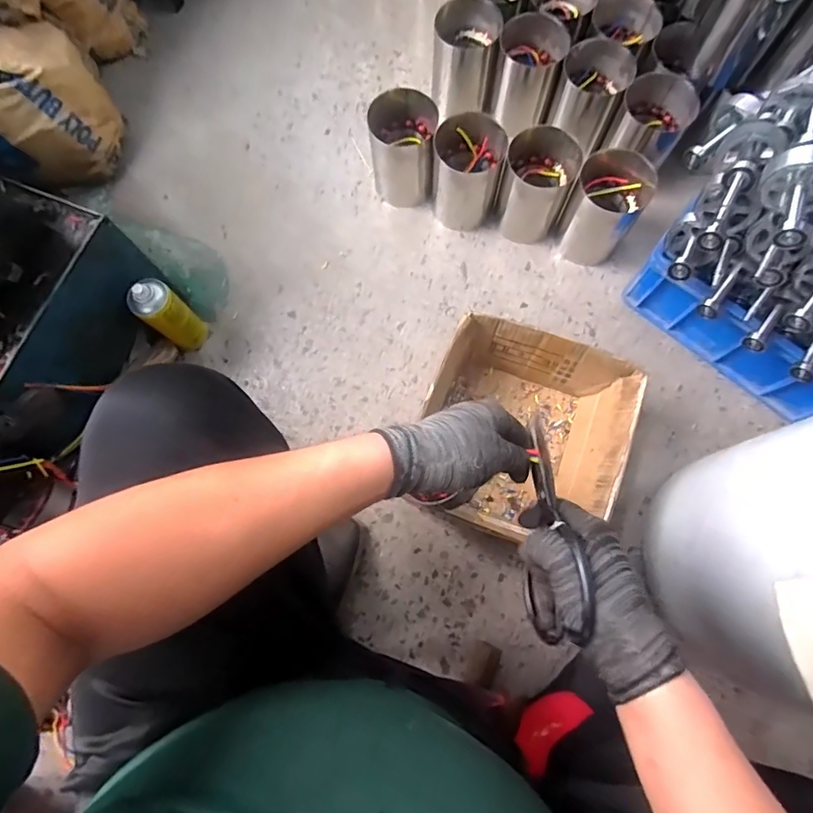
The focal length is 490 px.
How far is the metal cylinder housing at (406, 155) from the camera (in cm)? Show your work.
Endpoints: (402, 87), (402, 207)
Physical size: about 22.1 cm
Apparent size = 207 - 87 = 120 px
Distance = focal length * physical size / apparent size = 490 * 22.1 / 120 = 90.2 cm
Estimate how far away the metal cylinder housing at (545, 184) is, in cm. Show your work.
Endpoints: (557, 128), (512, 241)
Physical size: about 21.7 cm
Apparent size = sqrt((557 - 512)^2 + (241 - 128)^2) = 122 px
Distance = focal length * physical size / apparent size = 490 * 21.7 / 122 = 87.2 cm
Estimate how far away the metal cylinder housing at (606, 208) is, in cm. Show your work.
Endpoints: (631, 150), (583, 266)
Physical size: about 21.8 cm
Apparent size = sqrt((631 - 583)^2 + (266 - 150)^2) = 126 px
Distance = focal length * physical size / apparent size = 490 * 21.8 / 126 = 84.8 cm
